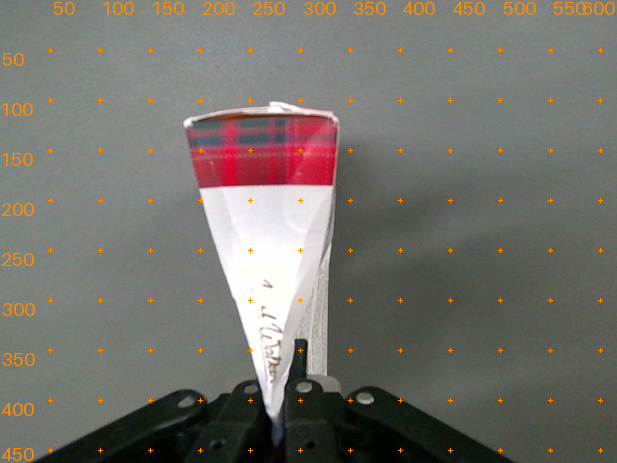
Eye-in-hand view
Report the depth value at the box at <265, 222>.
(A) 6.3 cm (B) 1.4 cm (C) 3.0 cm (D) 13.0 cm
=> (D)
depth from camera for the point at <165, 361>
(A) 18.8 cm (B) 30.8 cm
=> (B)
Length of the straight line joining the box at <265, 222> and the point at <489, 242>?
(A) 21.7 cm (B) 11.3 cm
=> (A)
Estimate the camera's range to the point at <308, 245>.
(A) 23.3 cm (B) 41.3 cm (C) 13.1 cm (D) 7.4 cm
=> (C)
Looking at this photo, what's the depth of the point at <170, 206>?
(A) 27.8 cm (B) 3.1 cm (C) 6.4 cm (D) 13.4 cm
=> (A)
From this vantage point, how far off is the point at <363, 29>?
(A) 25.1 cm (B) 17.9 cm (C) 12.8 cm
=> (A)
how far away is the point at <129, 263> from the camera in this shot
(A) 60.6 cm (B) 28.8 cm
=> (B)
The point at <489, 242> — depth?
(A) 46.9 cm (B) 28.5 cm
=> (B)
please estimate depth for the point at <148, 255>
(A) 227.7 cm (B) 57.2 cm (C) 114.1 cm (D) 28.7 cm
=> (D)
